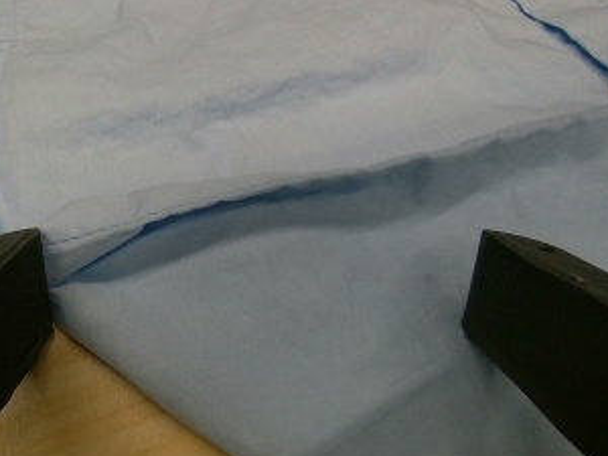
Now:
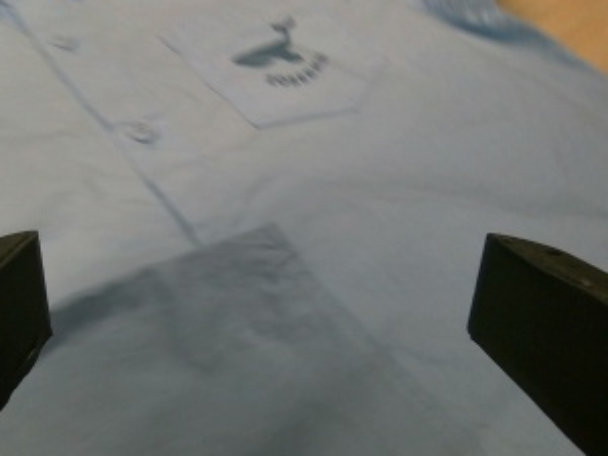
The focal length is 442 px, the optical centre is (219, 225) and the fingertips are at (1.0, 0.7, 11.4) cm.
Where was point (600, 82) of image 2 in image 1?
out of view
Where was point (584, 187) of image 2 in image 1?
out of view
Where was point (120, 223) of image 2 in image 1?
[519, 65]
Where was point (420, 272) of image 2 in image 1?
out of view
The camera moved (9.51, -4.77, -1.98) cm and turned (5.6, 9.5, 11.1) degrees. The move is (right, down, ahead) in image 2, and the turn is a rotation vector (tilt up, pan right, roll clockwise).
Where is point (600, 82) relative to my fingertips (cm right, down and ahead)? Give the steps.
In image 1: out of view, so can't triangulate
Depth by eye ≈ 23.2 cm
Right of the camera ≈ 20.3 cm
Down from the camera ≈ -7.6 cm
From the fingertips = (right, down, depth) - fingertips = (20.3, -7.6, 23.2) - (1.0, 0.7, 11.4) = (19.3, -8.3, 11.8) cm
Between the fingers? no
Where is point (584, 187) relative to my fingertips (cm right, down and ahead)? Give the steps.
In image 1: out of view, so can't triangulate
Depth by eye ≈ 19.0 cm
Right of the camera ≈ 15.9 cm
Down from the camera ≈ -1.7 cm
From the fingertips = (right, down, depth) - fingertips = (15.9, -1.7, 19.0) - (1.0, 0.7, 11.4) = (14.9, -2.4, 7.6) cm
Between the fingers? no
